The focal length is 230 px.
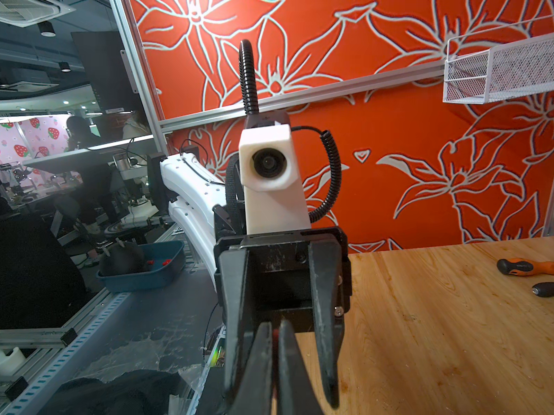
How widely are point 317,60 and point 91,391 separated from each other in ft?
2.64

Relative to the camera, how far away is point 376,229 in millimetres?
708

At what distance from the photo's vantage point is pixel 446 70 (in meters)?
0.52

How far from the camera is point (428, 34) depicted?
0.52m

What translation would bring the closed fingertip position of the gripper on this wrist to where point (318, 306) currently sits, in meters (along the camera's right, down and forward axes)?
(0.022, 0.002, 0.032)

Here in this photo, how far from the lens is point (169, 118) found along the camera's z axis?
64.9 cm

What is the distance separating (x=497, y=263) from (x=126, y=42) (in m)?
1.00

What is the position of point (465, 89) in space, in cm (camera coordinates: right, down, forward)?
(39.0, -22.8, 47.5)

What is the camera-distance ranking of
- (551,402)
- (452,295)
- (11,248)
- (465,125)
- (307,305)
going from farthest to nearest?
(11,248) > (465,125) > (452,295) > (551,402) > (307,305)

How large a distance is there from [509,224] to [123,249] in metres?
1.13

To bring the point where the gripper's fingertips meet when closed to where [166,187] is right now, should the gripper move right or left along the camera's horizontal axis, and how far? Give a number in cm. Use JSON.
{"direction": "left", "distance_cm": 21.0}

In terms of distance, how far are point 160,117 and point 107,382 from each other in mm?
581

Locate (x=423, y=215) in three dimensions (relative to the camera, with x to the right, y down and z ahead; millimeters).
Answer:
(426, 22, 677)

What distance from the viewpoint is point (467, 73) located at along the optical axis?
0.47 m

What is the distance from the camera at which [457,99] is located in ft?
1.67

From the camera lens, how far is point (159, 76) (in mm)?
614

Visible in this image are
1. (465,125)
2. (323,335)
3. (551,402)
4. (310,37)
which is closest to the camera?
(323,335)

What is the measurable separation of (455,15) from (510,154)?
35.1cm

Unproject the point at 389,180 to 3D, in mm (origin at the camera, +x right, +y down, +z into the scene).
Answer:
(315, -72, 651)

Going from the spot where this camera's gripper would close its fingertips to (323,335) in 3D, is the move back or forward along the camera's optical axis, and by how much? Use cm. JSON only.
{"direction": "forward", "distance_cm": 1.9}

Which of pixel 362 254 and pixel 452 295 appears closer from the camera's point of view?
pixel 452 295

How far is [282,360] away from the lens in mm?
74

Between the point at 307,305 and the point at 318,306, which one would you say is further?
the point at 307,305

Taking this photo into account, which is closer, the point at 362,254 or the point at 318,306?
the point at 318,306

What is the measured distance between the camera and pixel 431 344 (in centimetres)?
41.2

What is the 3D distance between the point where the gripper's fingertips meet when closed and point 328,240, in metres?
0.09

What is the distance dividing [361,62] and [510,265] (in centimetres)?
53.6
